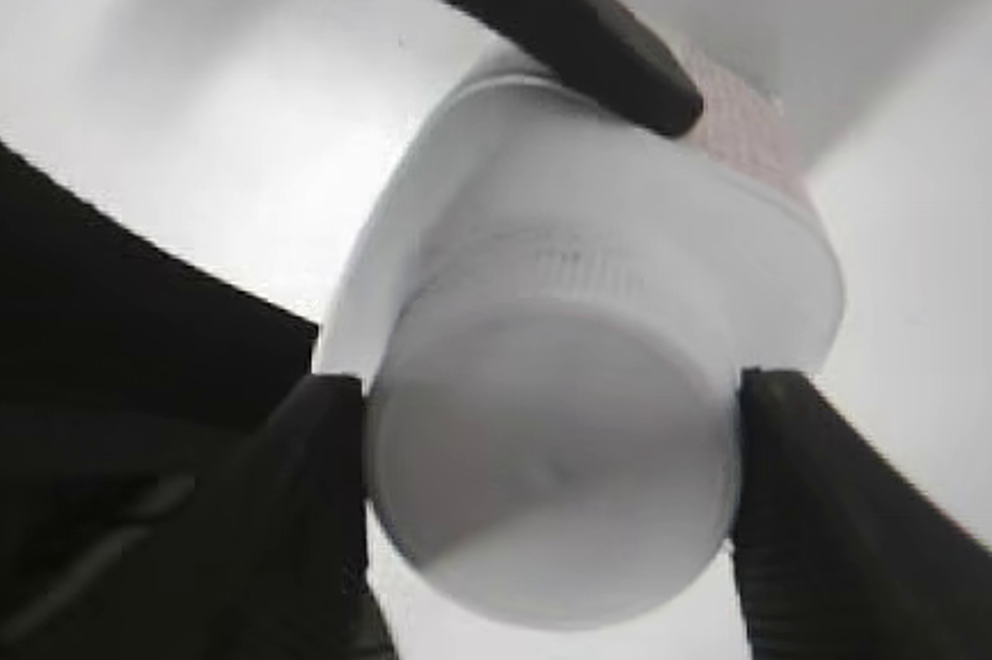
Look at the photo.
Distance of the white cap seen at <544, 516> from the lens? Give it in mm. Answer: Roughly 114 millimetres from the viewpoint.
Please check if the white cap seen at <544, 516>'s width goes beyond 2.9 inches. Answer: Nope.
